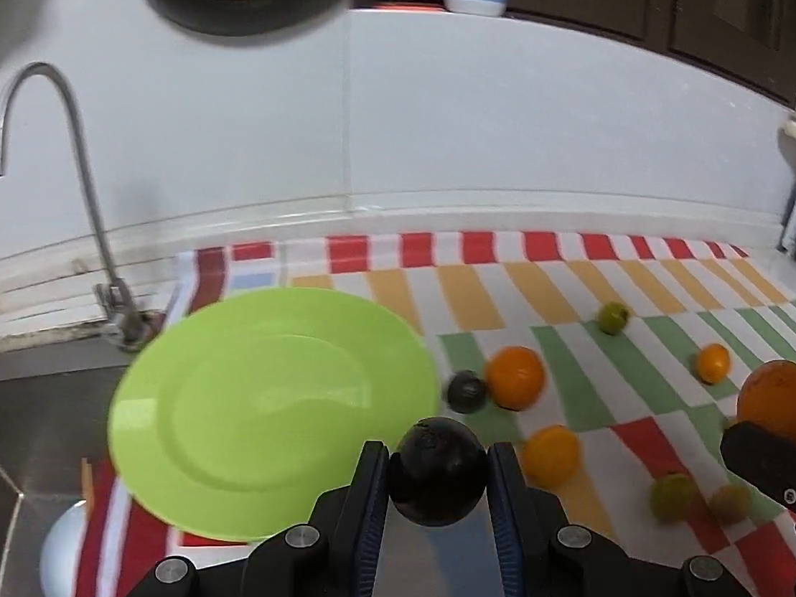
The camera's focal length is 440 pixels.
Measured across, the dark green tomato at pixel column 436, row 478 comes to 25 millimeters.
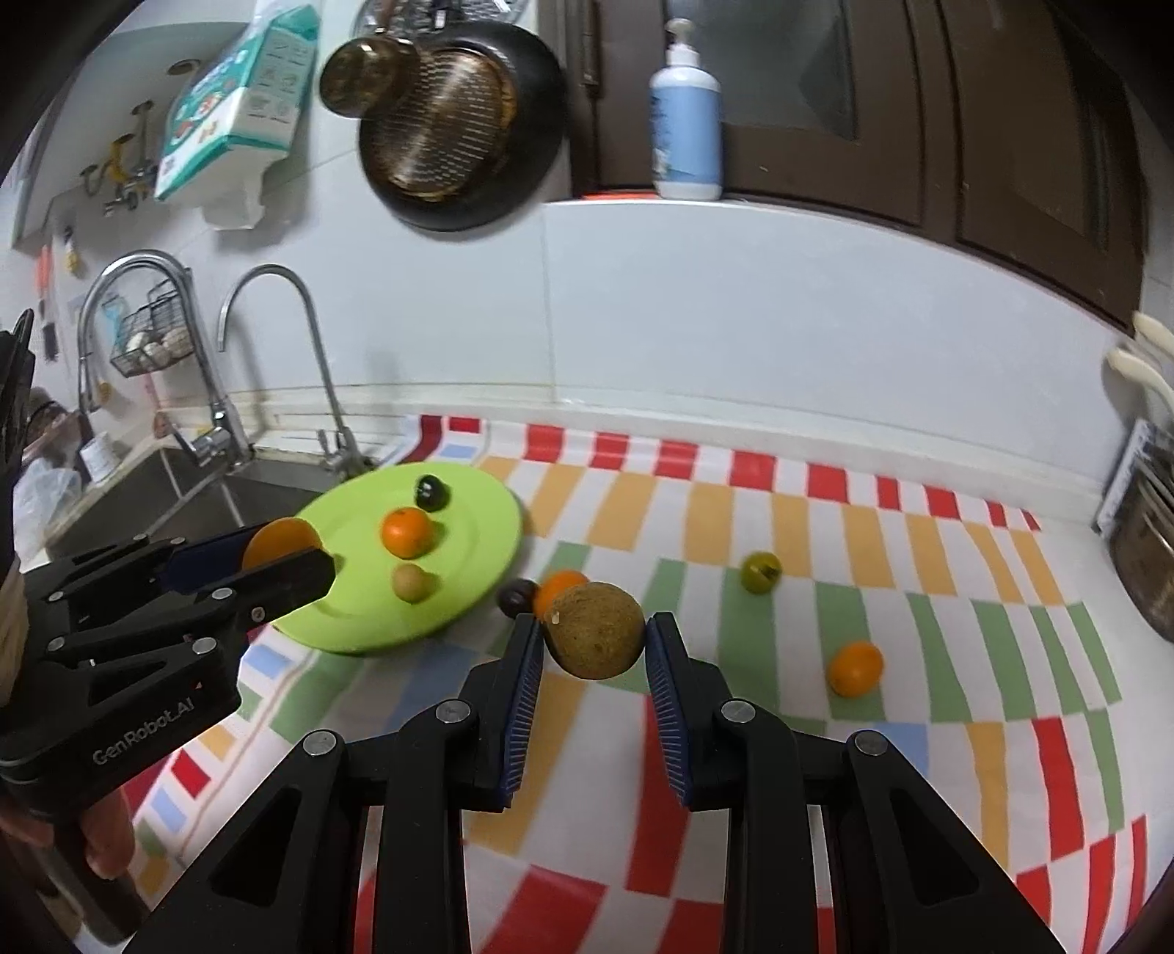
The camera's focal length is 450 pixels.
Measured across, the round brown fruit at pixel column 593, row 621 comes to 26 millimeters.
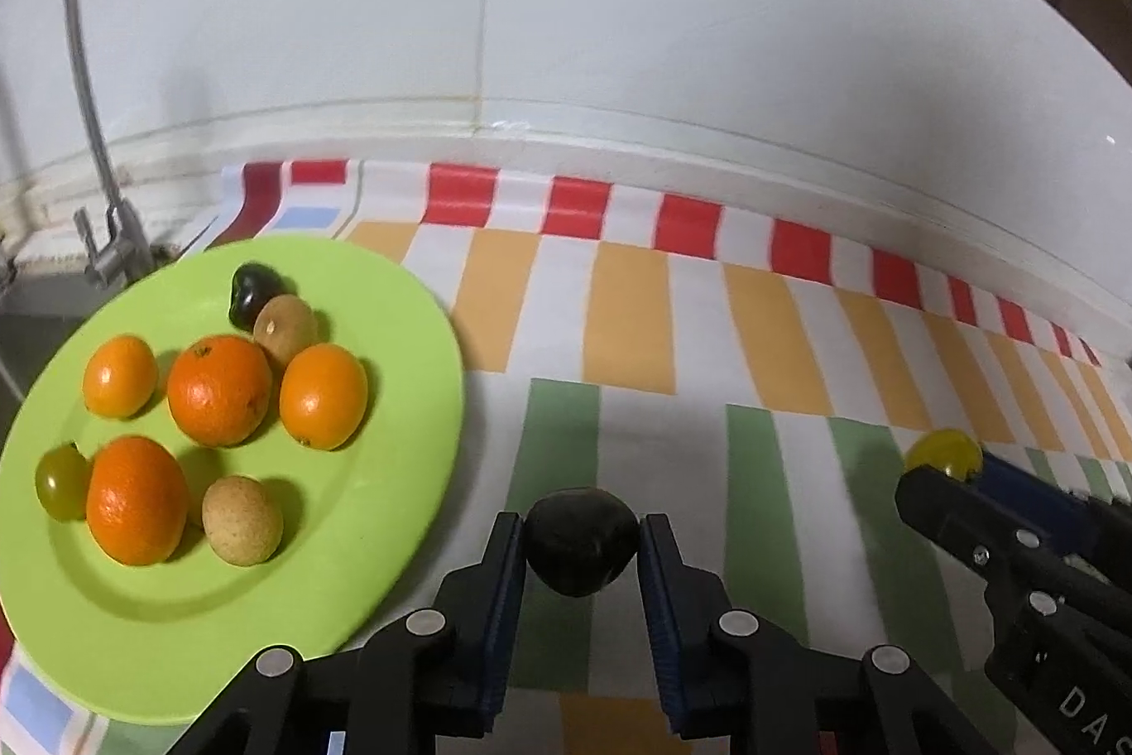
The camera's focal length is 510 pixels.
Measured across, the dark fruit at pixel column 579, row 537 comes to 26 millimeters.
